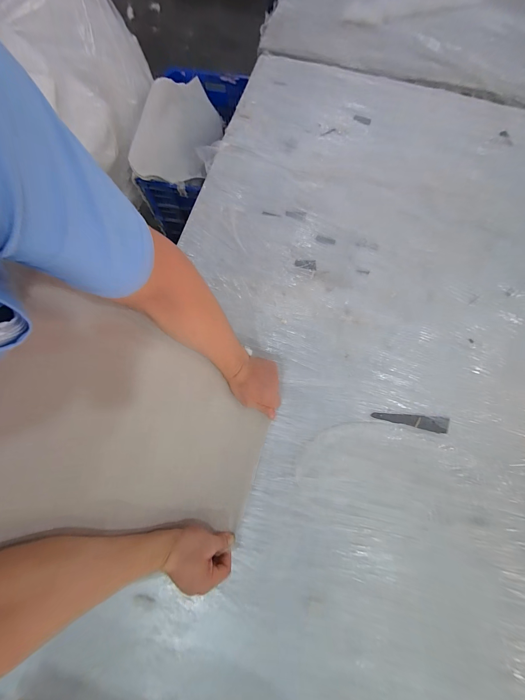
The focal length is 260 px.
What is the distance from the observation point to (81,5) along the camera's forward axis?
96.2cm

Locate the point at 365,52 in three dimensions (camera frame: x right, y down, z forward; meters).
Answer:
(0.314, -0.907, 0.791)

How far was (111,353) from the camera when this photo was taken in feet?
1.160

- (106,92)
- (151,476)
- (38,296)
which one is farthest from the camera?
(106,92)

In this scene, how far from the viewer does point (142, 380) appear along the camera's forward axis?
392mm

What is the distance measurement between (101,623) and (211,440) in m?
0.368

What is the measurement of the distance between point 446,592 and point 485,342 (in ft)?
1.628

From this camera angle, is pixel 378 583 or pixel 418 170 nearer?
pixel 378 583

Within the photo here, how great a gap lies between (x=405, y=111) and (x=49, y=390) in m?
1.053

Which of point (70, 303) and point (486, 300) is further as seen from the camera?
point (486, 300)

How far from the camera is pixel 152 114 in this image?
3.546 ft

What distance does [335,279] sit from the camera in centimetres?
61.6

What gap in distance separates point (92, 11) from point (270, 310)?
143.3 cm

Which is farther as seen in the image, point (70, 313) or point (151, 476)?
point (151, 476)

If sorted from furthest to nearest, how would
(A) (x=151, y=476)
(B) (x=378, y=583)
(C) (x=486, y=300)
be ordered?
(C) (x=486, y=300) → (B) (x=378, y=583) → (A) (x=151, y=476)

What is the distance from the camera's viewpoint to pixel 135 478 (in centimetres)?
40.8

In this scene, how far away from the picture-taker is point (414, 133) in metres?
0.700

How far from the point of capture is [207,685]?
0.434 meters

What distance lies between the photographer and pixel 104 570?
12.88 inches

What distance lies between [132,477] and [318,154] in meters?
0.848

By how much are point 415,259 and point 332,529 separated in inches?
24.14

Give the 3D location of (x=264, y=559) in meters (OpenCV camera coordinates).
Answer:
(0.003, 0.389, 0.481)

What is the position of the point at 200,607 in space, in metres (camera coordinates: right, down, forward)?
(-0.112, 0.462, 0.467)
